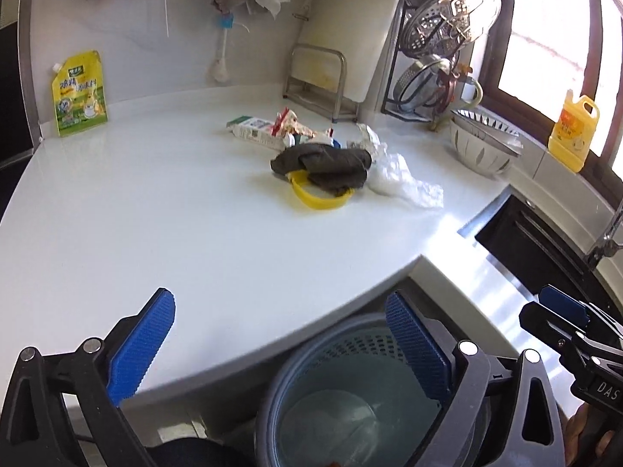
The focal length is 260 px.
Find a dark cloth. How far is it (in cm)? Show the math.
Pixel: (324, 164)
Endpoints: (270, 161), (367, 173)
Size in the image = sqrt((367 - 270)**2 + (173 - 161)**2) = 98 px
Real size ~ 12.2 cm
Distance = focal length * real size / size in the image = 260 * 12.2 / 98 = 32.4 cm
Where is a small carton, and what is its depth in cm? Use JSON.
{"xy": [255, 130], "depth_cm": 41.9}
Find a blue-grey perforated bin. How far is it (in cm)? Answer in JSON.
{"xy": [281, 398], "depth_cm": 19.9}
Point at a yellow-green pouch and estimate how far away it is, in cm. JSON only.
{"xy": [79, 95], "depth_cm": 40.3}
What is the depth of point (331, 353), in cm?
29.0
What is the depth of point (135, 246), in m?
0.23
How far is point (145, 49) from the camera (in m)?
0.45
